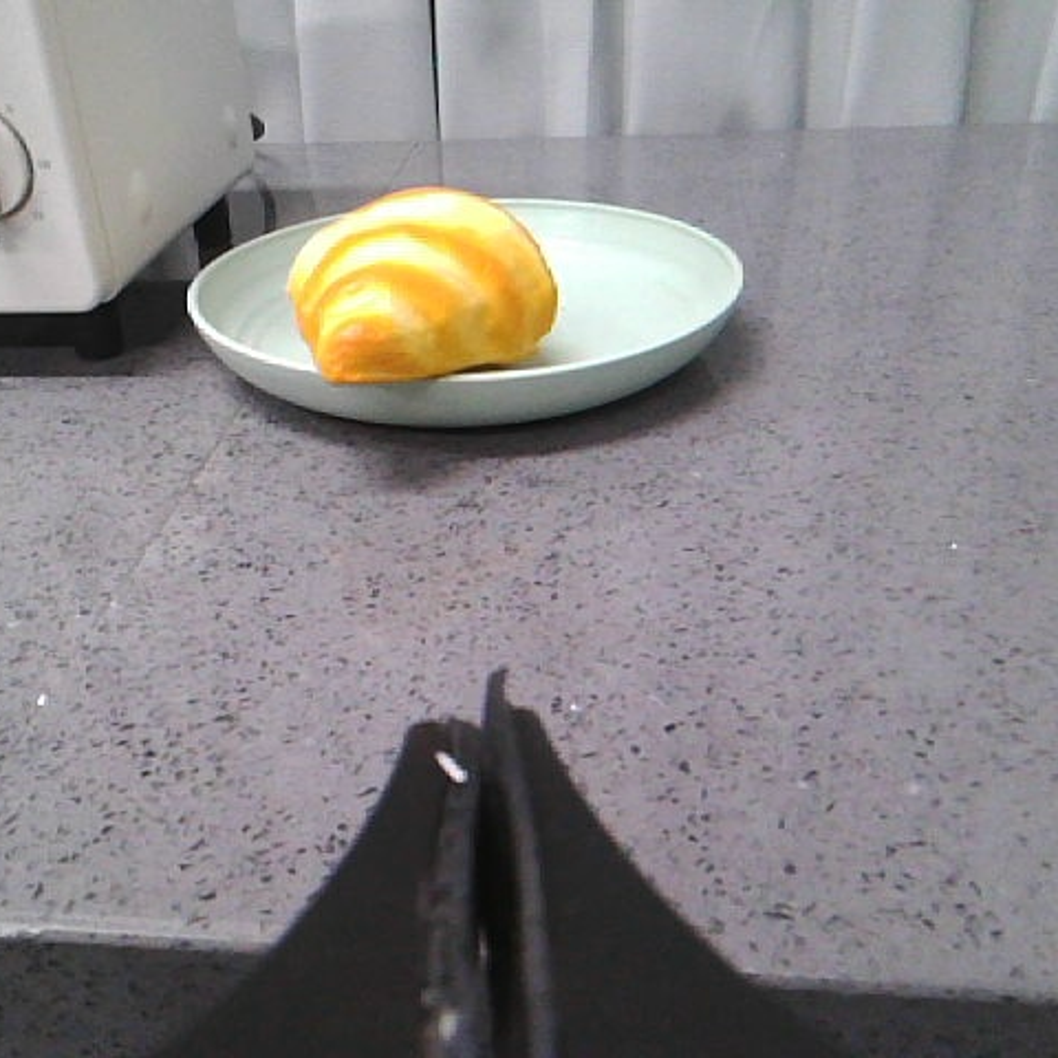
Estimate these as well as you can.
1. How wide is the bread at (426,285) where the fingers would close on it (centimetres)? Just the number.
7.7
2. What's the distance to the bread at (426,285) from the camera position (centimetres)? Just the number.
29.9
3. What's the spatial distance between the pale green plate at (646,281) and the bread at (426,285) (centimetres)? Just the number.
15.2
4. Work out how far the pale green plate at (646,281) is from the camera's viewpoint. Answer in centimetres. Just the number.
42.4
